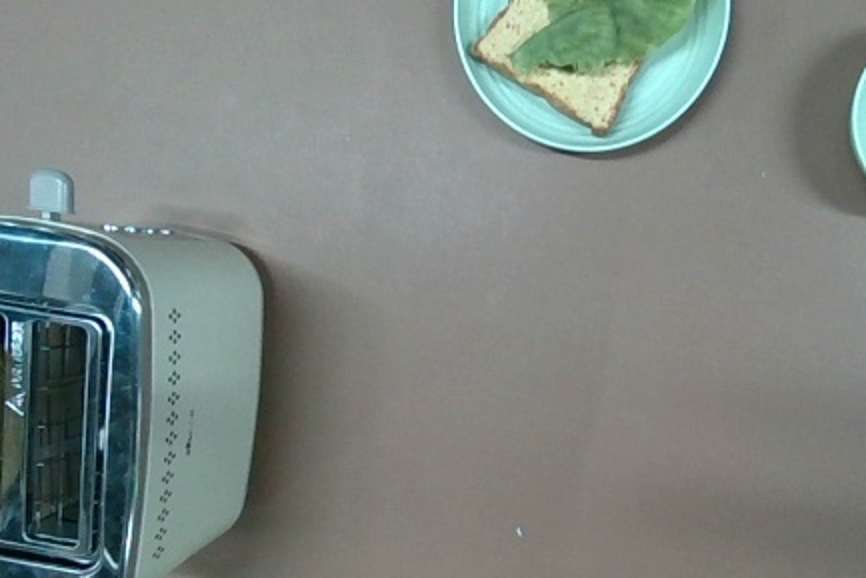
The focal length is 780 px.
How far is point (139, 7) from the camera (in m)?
0.600
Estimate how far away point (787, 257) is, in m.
0.589
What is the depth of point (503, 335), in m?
0.615
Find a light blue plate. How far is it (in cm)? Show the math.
Pixel: (679, 69)
Opposite edges: (455, 21), (729, 21)
Size in pixels = 729 - 455 = 274 px
Physical size ≈ 19.8 cm
Depth = focal length * physical size / size in pixels = 780 * 19.8 / 274 = 56.4 cm
